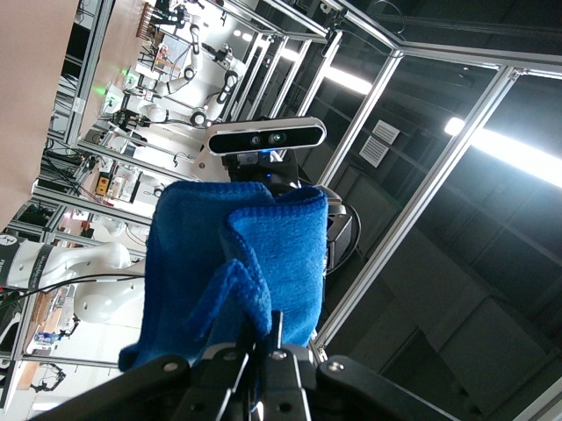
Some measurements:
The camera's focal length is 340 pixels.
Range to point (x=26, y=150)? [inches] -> 44.2 inches
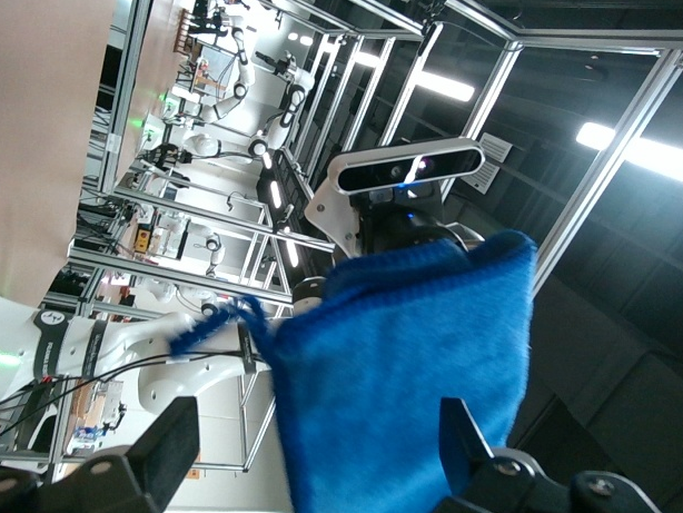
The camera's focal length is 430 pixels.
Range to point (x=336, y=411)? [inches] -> 7.1 inches
